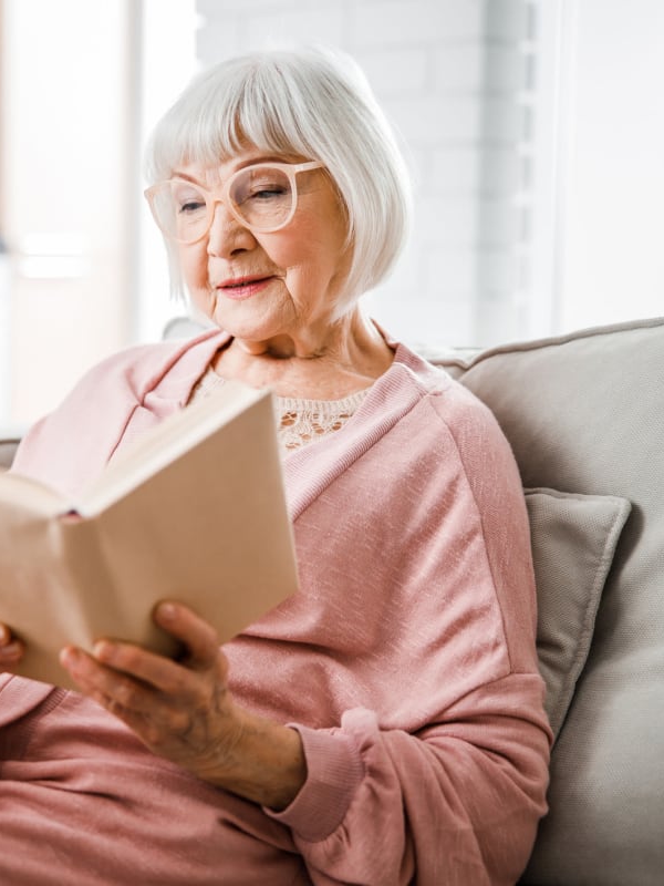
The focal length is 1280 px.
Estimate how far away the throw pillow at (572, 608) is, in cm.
130.4
